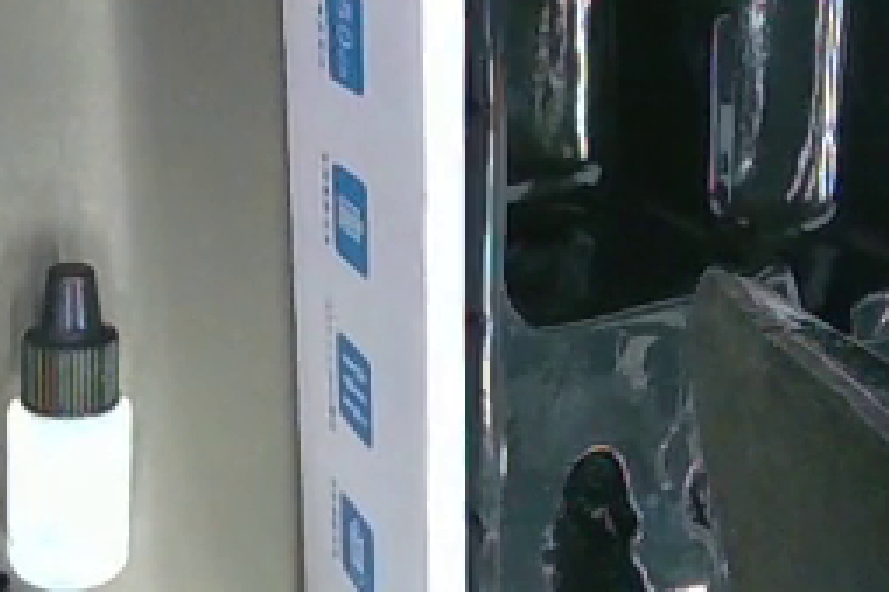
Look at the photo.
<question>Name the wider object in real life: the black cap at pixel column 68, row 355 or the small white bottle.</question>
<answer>the small white bottle</answer>
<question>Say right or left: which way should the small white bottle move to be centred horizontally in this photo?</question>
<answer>right</answer>
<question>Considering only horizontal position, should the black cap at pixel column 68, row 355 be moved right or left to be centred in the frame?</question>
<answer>right</answer>
